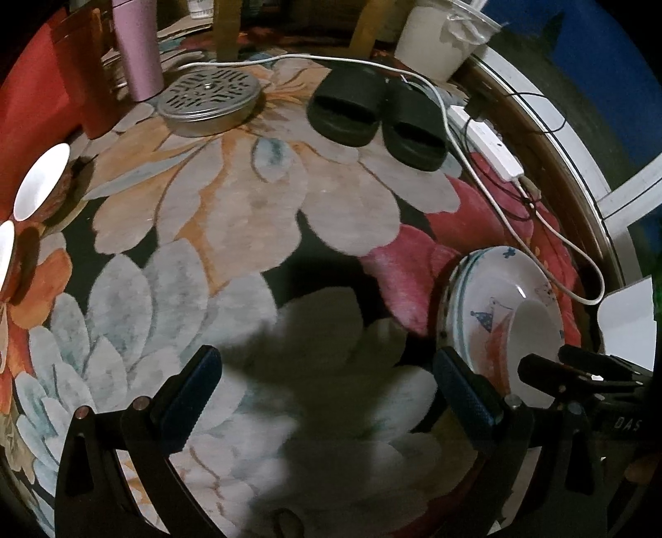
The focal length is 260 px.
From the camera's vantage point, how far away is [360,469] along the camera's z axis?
0.173 m

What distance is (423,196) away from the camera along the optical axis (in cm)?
28.8

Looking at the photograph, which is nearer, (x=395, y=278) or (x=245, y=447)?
(x=245, y=447)

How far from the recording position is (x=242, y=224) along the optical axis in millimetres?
223

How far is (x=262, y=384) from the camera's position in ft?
0.602

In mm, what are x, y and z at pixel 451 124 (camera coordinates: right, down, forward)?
(231, -286, 379)

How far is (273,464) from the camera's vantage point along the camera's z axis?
0.161 m

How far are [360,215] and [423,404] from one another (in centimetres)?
19.8

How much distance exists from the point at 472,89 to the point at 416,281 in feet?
2.094

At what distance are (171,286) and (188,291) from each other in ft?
0.057

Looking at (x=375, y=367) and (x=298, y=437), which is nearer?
(x=298, y=437)

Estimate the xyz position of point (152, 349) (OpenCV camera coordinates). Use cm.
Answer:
(-14.9, 6.2, 16.9)

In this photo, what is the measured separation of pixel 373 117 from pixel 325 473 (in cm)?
38.8

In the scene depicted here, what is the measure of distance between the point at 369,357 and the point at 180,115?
0.326 metres

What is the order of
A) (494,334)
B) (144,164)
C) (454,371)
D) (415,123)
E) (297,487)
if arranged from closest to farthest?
(454,371), (297,487), (494,334), (144,164), (415,123)

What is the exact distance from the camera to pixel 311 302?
0.705ft

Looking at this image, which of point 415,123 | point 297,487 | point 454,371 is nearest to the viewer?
point 454,371

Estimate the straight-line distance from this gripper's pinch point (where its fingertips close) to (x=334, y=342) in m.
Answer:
0.080

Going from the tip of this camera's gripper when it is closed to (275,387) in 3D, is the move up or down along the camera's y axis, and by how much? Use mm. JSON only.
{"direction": "down", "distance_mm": 54}

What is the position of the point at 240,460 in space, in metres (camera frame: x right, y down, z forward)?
(-0.072, 0.151, 0.157)

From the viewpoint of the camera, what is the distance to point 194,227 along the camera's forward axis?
0.692 feet

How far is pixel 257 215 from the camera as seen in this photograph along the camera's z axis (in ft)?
0.753

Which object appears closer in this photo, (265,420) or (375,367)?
(265,420)

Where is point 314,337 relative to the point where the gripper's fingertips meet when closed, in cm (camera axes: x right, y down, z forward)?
(-1.2, 1.6, 7.5)

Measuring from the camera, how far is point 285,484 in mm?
157

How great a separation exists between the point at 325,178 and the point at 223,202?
11.1 cm

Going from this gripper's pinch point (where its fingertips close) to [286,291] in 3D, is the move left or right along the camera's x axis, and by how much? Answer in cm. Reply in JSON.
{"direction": "left", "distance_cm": 3.6}
